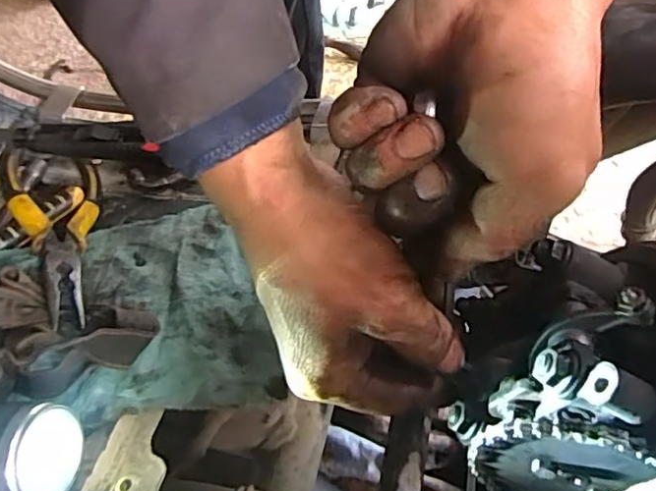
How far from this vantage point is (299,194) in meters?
0.226

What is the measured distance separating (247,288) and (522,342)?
0.580 feet

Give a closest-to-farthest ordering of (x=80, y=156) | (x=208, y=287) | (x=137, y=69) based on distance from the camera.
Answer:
(x=137, y=69) → (x=208, y=287) → (x=80, y=156)

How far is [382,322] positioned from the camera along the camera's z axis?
0.732 ft

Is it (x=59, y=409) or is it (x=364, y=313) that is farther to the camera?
(x=59, y=409)

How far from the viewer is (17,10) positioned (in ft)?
4.500

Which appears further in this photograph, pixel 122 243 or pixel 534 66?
pixel 122 243

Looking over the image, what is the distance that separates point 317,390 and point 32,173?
326mm

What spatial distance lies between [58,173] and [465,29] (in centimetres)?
38.7

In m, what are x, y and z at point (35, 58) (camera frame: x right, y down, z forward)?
(-0.622, -0.400, 1.181)

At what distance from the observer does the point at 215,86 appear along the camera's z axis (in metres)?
0.212

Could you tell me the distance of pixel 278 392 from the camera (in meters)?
0.352

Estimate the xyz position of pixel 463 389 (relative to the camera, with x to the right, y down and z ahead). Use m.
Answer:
(0.062, 0.065, 0.281)

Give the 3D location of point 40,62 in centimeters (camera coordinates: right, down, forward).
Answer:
(-60.7, -38.8, 117.2)

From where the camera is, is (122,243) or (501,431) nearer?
(501,431)

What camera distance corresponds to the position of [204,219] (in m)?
0.402

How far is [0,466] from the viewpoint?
0.246 m

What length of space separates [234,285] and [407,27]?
8.70 inches

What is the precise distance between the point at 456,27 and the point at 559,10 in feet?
0.101

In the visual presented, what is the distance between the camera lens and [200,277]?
366mm

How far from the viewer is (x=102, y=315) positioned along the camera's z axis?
334mm

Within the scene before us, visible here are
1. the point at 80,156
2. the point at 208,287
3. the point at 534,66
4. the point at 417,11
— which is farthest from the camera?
the point at 80,156

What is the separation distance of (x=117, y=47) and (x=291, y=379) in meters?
0.150
